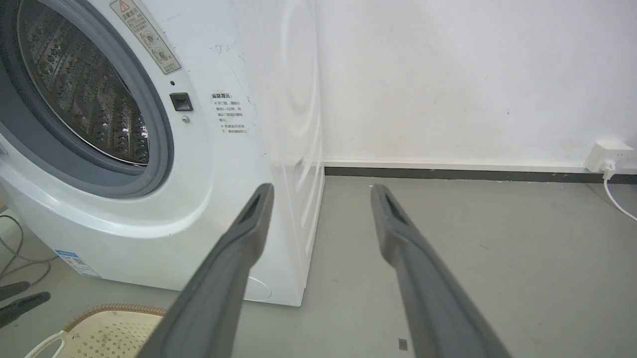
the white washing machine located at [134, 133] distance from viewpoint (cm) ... 54.8
